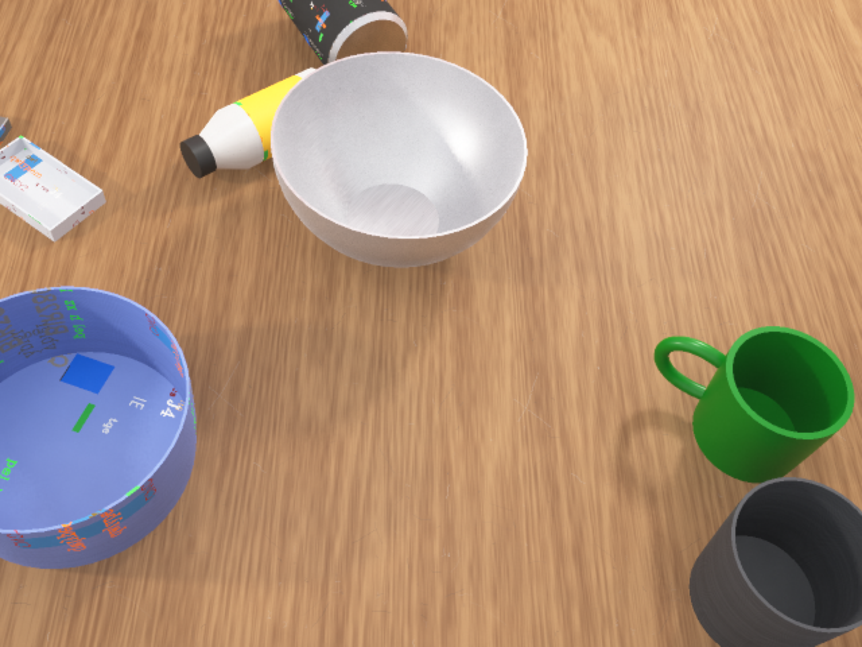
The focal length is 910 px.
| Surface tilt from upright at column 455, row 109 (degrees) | 21 deg |
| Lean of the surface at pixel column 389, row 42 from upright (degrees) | 0 deg |
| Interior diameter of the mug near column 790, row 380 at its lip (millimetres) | 73 mm |
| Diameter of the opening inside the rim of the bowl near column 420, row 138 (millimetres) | 174 mm |
